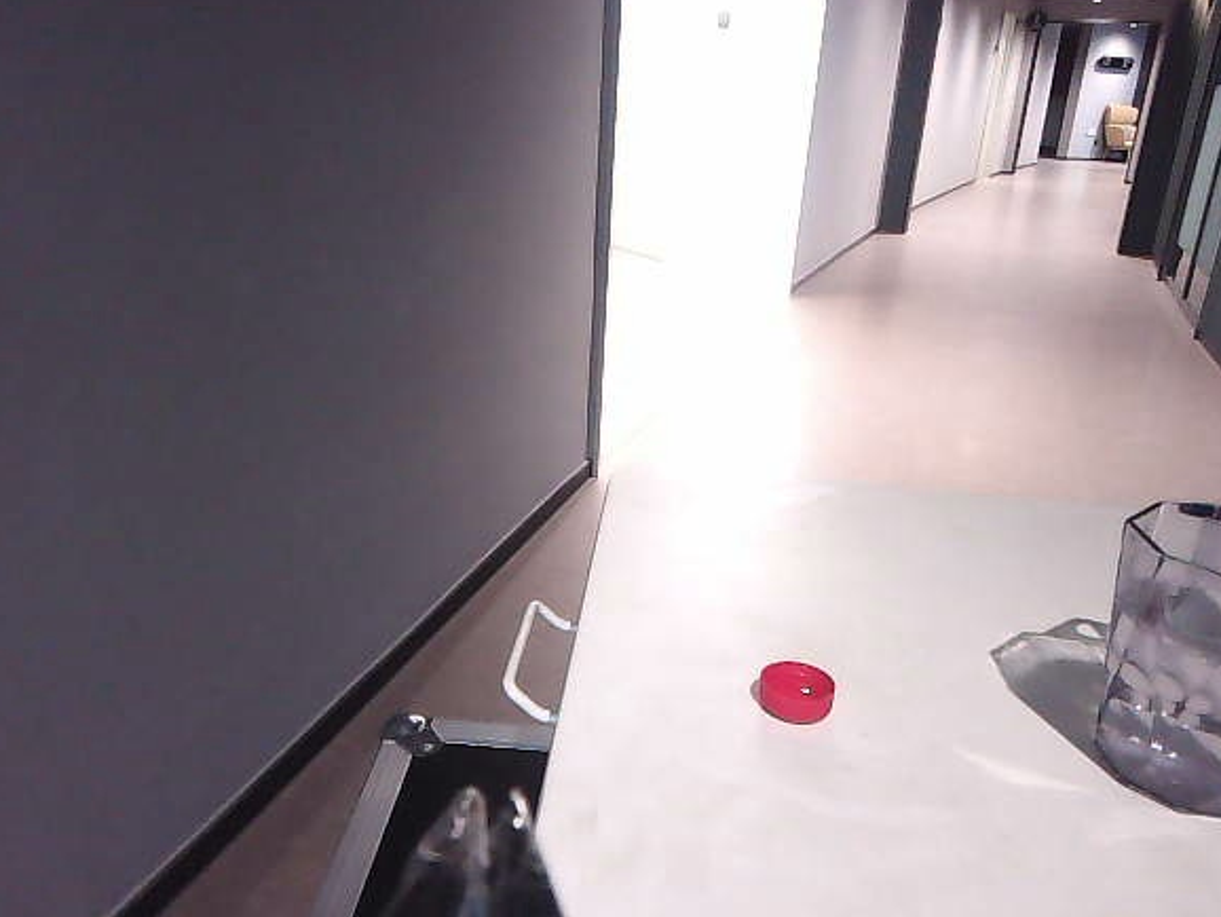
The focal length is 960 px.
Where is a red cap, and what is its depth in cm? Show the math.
Position in the image: (797, 691)
Endpoints: (755, 684), (834, 700)
Size in the image = √((834 - 755)² + (700 - 684)²) = 81 px
Real size ≈ 3.5 cm
Distance from the camera = focal length × real size / size in the image = 960 × 3.5 / 81 = 41.5 cm
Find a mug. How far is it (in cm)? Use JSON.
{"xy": [1177, 660], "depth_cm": 37.0}
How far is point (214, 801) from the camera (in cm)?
129.8
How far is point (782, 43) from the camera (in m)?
4.337
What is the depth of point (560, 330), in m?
2.286
